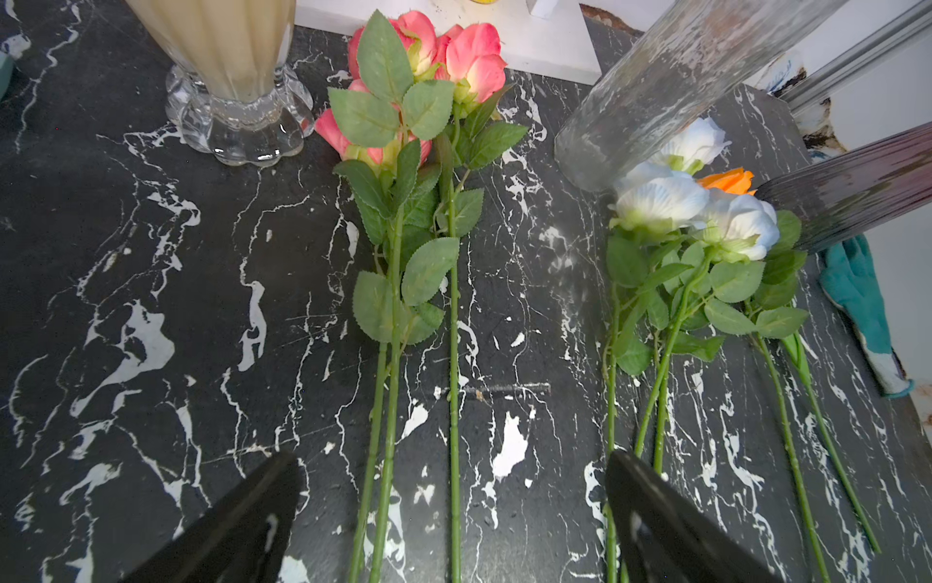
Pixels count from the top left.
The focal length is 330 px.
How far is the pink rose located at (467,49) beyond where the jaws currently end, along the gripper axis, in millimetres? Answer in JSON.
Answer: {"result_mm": 254}
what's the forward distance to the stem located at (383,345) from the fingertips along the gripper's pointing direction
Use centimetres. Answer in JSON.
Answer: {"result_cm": 10.9}
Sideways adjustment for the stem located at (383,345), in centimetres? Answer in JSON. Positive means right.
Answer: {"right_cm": -4.7}
